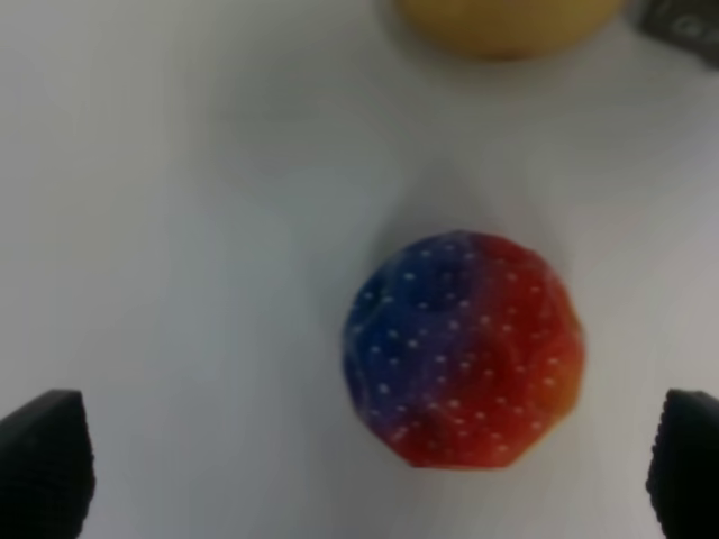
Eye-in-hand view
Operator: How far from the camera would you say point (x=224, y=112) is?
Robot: 225 millimetres.
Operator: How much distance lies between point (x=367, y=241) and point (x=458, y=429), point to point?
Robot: 79 millimetres.
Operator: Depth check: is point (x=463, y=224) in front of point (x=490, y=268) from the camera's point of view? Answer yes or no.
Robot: No.
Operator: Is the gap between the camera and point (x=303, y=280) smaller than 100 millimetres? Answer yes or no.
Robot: No.
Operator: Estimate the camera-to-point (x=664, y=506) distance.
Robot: 118 millimetres.
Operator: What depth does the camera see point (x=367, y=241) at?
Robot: 217 millimetres.
